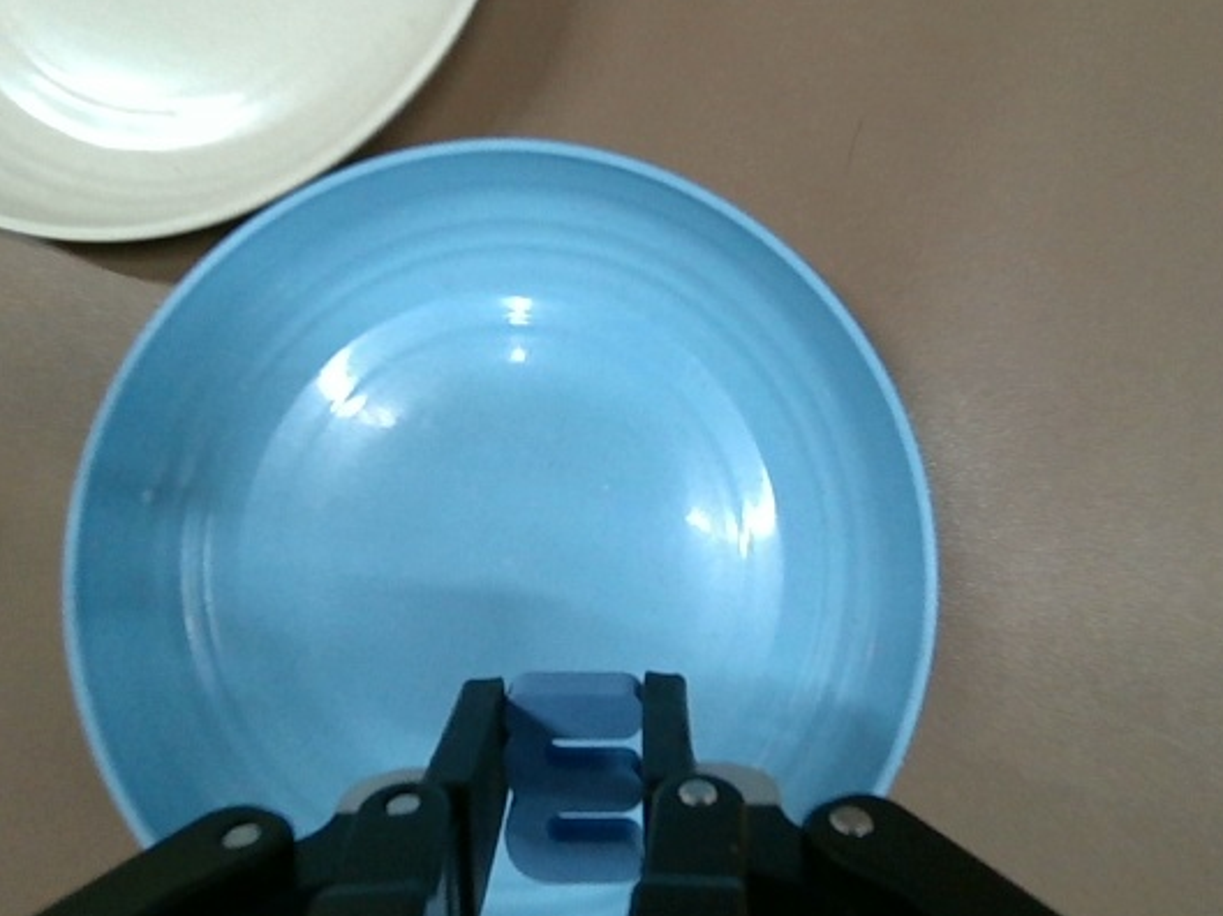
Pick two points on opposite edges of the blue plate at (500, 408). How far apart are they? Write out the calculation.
Actual span ≈ 19.2 cm
Opposite edges: (74, 501), (917, 465)
Apparent span = sqrt((917 - 74)^2 + (501 - 465)^2) = 844 px
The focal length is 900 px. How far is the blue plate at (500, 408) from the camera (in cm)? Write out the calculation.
Depth = focal length * actual span / apparent span = 900 * 19.2 / 844 = 20.5 cm
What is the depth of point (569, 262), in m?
0.23
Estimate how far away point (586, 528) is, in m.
0.22
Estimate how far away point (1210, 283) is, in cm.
22.8
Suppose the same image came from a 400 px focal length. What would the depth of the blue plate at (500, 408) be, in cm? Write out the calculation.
Depth = focal length * actual span / apparent span = 400 * 19.2 / 844 = 9.1 cm
